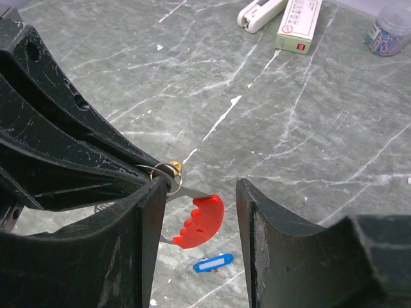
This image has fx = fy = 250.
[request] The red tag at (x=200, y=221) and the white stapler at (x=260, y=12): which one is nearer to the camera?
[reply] The red tag.
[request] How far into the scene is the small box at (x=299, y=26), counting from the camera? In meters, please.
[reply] About 0.404 m.
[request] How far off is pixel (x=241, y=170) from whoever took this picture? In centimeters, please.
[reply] About 35.0 cm.
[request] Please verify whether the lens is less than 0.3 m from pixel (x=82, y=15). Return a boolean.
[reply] False
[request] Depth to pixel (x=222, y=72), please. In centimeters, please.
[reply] About 42.1 cm.
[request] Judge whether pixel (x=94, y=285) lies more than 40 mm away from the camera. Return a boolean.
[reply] True
